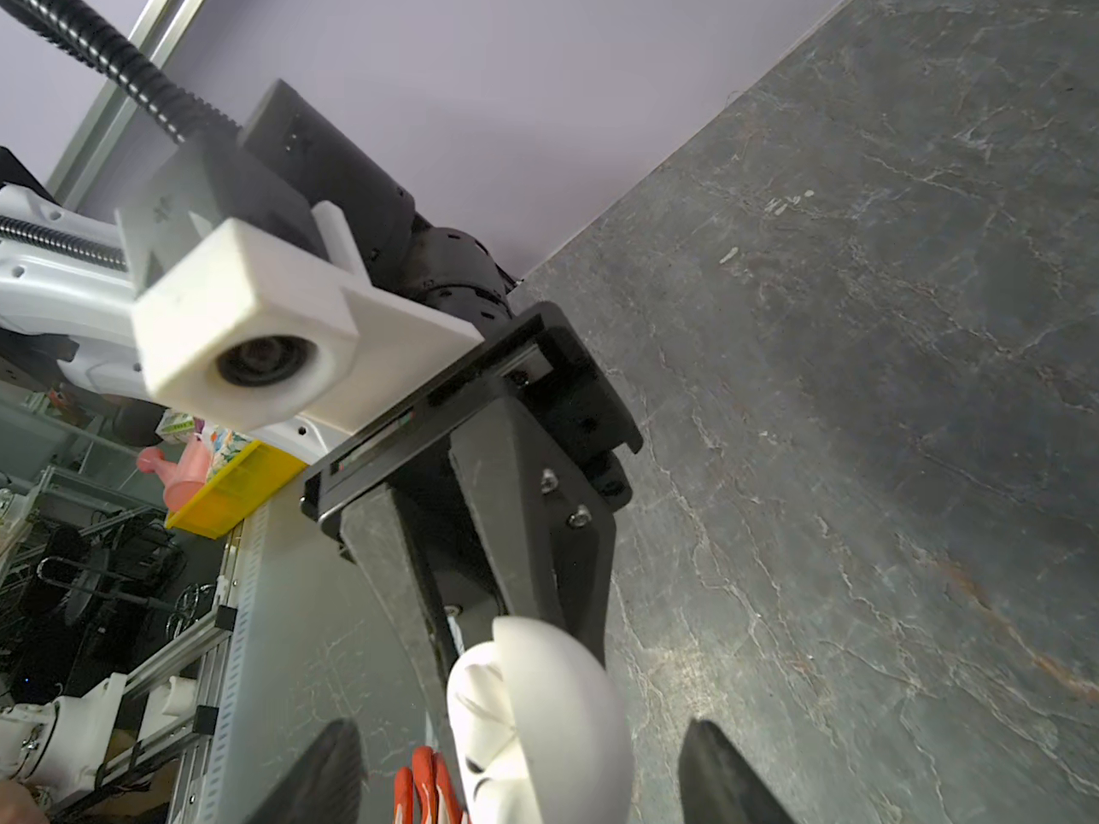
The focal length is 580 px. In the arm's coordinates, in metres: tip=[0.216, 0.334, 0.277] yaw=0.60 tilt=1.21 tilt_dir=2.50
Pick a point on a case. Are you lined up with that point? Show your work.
Case: at (540, 767)
Spot straight below the gripper: (549, 761)
Gap right in the picture ~ -0.002 m
Gap up in the picture ~ -0.001 m
Picture right, in the arm's axes = (cos(yaw), sin(yaw)) = (cos(0.60), sin(0.60)) = (0.825, 0.565)
Picture up, in the arm's axes = (-sin(yaw), cos(yaw)) = (-0.565, 0.825)
Move = gap right * picture right + gap up * picture up = -0.002 * (0.825, 0.565) + (-0.001) * (-0.565, 0.825) = (-0.001, -0.002) m
New position = tip + move = (0.216, 0.334) + (-0.001, -0.002) = (0.215, 0.332) m
Distance to move = sqrt((-0.001)**2 + (-0.002)**2) = 0.002 m
Lined up (within 0.02 m)? 0.002 < 0.02, so yes
